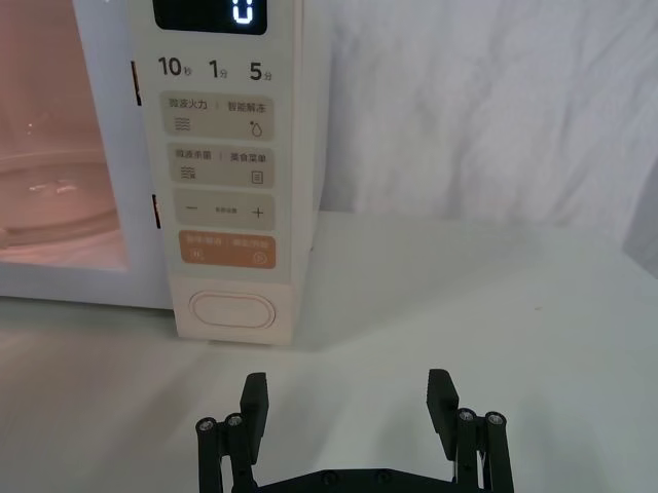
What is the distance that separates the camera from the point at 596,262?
1.438ft

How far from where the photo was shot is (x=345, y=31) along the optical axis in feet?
1.597

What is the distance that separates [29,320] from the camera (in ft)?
0.991

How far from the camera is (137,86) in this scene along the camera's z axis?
201 millimetres

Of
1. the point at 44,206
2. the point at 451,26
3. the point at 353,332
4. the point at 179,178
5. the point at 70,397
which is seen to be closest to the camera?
the point at 179,178

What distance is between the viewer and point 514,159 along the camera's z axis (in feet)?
1.813

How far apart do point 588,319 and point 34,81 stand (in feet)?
2.095

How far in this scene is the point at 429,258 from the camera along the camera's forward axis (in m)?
0.428

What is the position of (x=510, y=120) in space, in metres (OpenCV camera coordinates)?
(0.240, -0.169, 0.529)

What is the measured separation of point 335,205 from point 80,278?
36.7 centimetres

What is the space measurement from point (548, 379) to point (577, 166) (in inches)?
15.30

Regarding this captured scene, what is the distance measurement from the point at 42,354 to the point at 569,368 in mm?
375

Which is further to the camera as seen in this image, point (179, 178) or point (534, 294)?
point (534, 294)

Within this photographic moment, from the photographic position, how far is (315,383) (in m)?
0.271

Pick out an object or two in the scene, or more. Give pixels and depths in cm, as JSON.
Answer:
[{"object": "button", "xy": [234, 310], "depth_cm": 26.5}]

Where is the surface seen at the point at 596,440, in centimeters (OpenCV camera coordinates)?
(16.3, 11.6, 24.4)

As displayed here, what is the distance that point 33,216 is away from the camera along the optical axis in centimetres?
34.4

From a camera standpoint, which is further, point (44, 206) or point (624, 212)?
point (624, 212)
